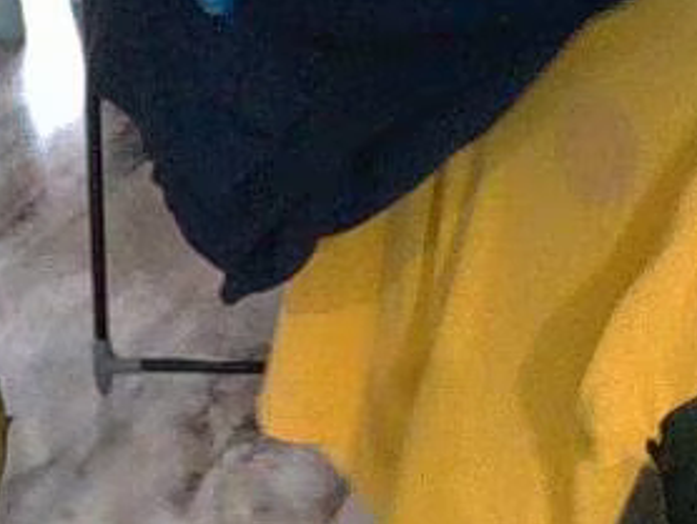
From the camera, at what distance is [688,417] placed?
0.332ft

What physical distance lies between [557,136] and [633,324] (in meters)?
0.109

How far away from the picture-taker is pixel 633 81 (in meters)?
0.526

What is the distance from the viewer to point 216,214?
2.223 feet

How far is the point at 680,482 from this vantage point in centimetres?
10.0

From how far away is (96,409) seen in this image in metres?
1.138

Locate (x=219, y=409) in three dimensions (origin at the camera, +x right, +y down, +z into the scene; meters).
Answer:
(-0.149, 0.171, 1.154)

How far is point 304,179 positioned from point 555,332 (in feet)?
0.575

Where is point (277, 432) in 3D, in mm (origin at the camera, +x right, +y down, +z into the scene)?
(-68, 162, 952)

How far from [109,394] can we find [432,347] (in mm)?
576

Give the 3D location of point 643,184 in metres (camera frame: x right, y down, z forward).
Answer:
(0.148, -0.038, 0.541)

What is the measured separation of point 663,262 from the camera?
0.527 meters

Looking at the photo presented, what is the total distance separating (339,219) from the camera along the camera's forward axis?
2.035 feet

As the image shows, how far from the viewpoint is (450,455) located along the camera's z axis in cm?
71.6

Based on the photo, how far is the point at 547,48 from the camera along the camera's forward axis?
502 millimetres

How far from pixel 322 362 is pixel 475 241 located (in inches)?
11.57

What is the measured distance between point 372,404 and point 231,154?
1.070ft

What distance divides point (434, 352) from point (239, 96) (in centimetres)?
22.0
